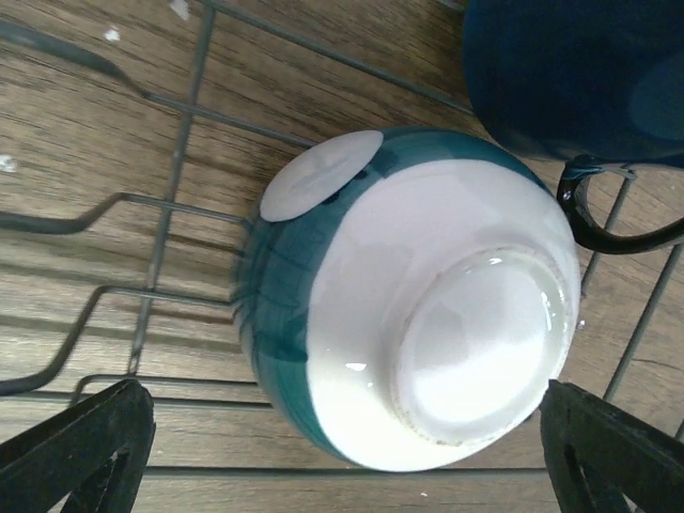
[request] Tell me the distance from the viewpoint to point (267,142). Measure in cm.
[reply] about 15.5 cm
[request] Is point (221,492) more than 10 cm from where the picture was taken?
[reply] yes
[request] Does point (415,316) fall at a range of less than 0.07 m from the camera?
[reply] no
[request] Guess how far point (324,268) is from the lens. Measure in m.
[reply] about 0.096 m
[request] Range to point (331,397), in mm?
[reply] about 102 mm
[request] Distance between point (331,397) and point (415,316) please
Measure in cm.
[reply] about 2.9 cm
